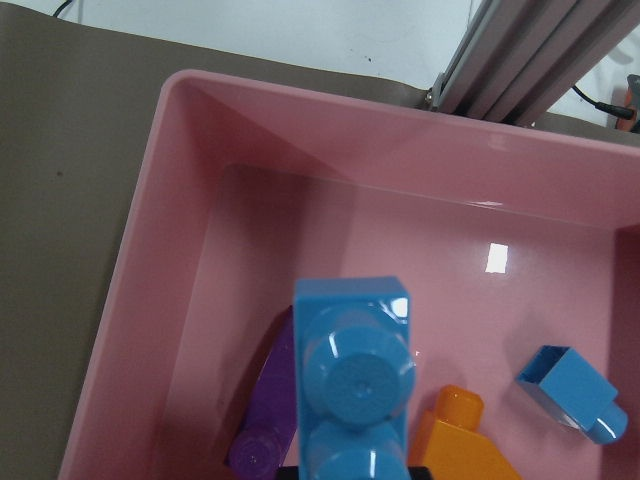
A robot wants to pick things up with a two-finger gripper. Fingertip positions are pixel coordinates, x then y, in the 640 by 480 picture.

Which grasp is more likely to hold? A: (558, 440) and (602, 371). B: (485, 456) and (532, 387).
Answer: A

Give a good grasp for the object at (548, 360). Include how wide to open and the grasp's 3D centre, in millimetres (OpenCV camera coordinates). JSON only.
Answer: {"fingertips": [[539, 426], [594, 363]], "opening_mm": 54, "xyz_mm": [156, 96, 293]}

